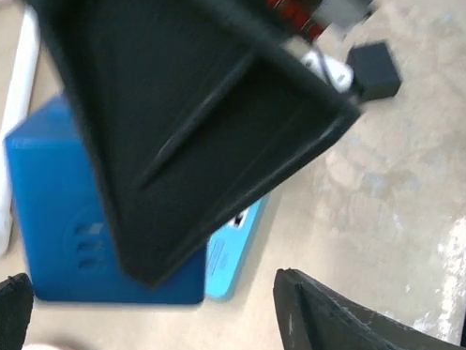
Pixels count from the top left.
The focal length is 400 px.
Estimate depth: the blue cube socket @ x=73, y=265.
~124 mm
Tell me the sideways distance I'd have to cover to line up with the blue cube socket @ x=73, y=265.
left by 25 mm
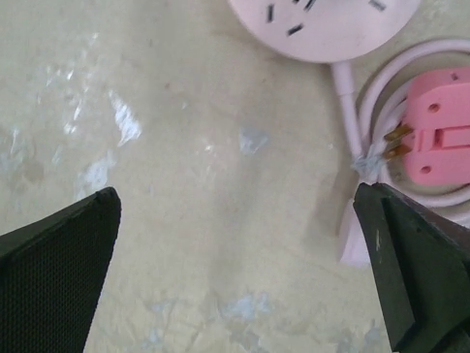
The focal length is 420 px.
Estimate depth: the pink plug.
~199 mm
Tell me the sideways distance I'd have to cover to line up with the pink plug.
right by 104 mm
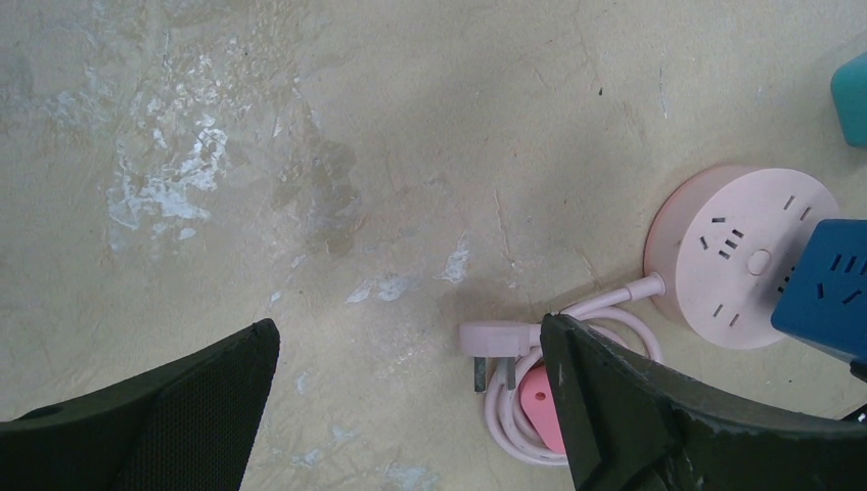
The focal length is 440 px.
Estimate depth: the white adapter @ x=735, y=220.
~224 mm
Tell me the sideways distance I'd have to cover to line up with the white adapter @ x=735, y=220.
right by 160 mm
